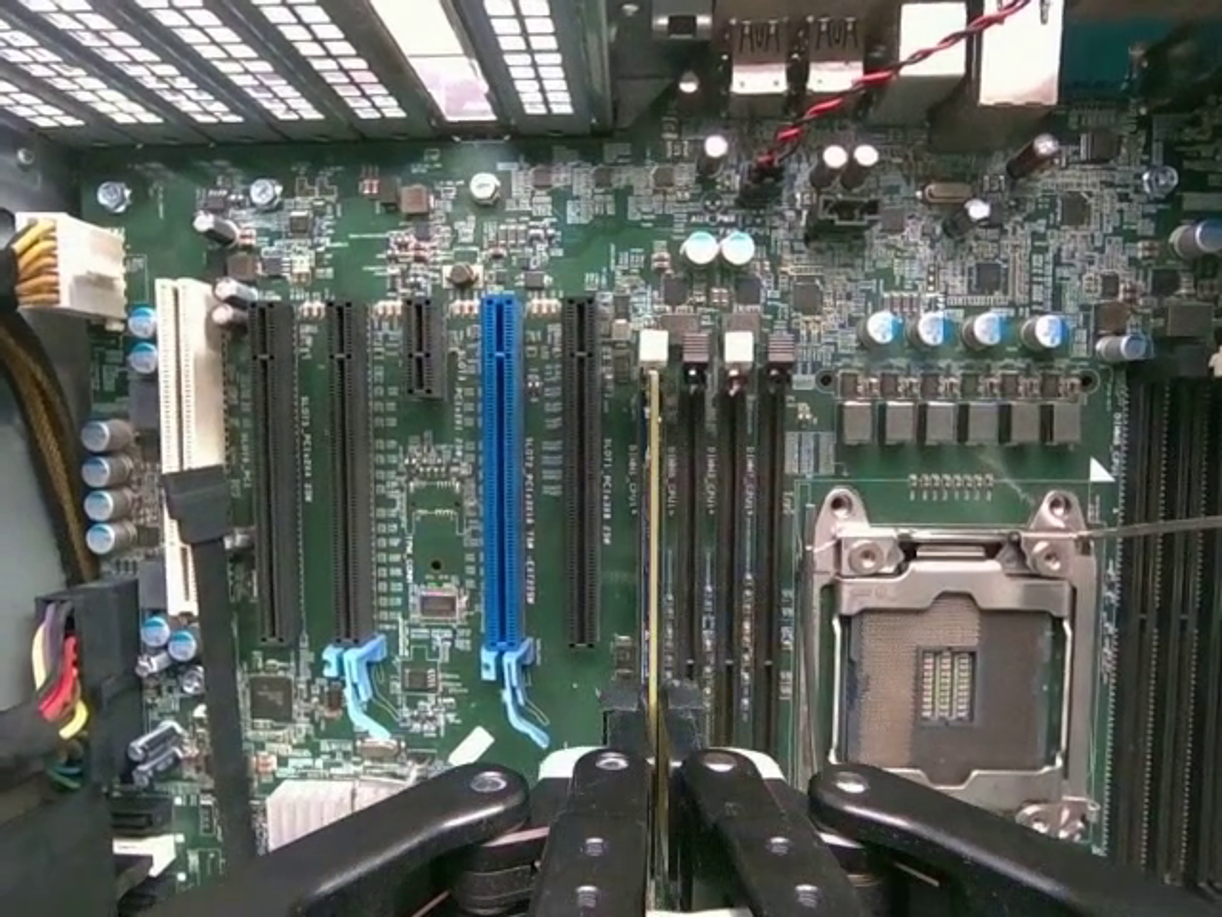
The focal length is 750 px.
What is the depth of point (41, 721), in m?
0.157
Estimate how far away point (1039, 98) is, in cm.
16.1
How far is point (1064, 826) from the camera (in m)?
0.196
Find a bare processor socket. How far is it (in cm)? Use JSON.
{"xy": [946, 669], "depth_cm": 19.7}
